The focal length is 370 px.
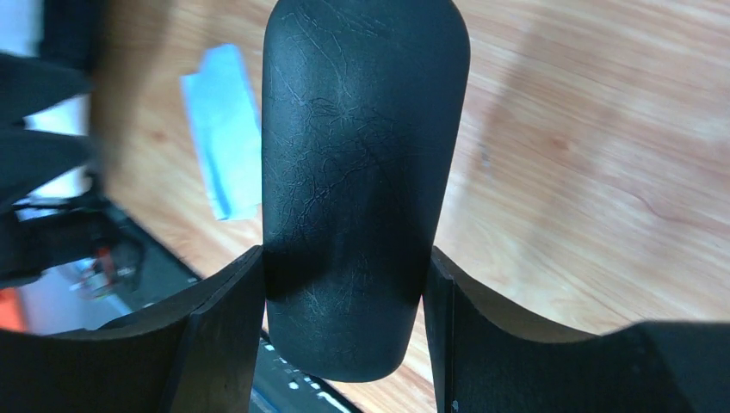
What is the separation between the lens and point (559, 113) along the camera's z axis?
0.672 feet

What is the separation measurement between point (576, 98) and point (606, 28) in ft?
0.117

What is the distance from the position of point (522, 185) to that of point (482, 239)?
43 millimetres

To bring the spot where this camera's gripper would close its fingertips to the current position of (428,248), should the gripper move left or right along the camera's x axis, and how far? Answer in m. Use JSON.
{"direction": "right", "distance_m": 0.029}

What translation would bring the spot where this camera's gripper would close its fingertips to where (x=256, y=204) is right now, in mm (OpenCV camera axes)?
(-89, -20, 185)

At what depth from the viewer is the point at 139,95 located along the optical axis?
393 millimetres

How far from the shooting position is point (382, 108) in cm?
9.8

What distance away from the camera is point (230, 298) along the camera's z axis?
0.100 metres

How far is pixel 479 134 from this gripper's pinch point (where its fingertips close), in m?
0.128

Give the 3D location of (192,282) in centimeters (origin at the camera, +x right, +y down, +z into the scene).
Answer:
(-18.5, 8.6, 40.4)

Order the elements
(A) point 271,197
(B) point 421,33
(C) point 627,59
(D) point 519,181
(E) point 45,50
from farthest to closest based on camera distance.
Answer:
(E) point 45,50, (D) point 519,181, (C) point 627,59, (A) point 271,197, (B) point 421,33

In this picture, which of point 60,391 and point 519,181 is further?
point 519,181

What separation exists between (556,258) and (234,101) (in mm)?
279

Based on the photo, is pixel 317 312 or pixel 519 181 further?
pixel 519 181

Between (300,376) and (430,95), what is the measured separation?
0.323 metres

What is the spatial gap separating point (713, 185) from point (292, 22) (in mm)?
210

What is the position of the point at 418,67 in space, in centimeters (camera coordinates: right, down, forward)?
(1.5, -3.6, 9.6)

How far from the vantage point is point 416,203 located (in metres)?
0.113

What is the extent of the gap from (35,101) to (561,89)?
320mm

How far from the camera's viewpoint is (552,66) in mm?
202

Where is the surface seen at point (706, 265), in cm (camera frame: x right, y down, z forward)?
(17.4, 3.1, 18.5)

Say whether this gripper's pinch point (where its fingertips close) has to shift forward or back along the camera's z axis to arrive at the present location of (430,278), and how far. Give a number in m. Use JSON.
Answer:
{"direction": "back", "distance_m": 0.019}

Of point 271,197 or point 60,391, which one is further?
point 271,197

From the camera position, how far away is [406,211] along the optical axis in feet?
0.370

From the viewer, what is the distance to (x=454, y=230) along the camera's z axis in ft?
0.810

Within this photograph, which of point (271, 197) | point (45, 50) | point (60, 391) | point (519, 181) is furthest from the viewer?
point (45, 50)

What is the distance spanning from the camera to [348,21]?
9.2 centimetres
